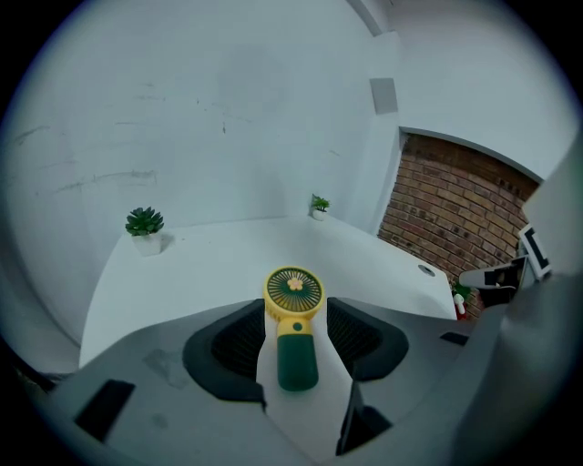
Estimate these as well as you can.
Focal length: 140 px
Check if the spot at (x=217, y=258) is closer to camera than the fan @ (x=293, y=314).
no
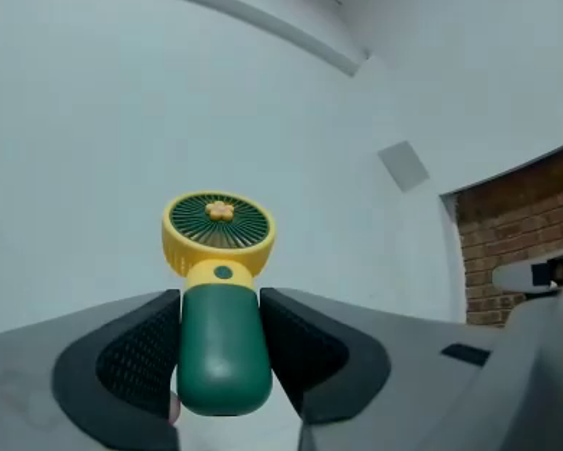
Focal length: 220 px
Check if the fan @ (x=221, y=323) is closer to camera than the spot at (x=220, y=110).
yes
